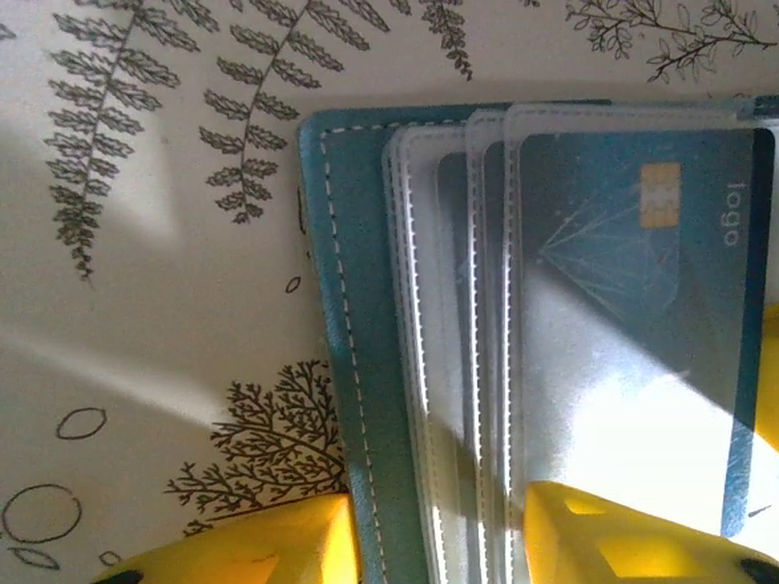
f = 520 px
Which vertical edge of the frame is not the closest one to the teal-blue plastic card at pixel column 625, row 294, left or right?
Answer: left
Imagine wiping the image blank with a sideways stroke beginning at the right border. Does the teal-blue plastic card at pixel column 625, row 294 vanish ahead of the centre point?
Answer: yes
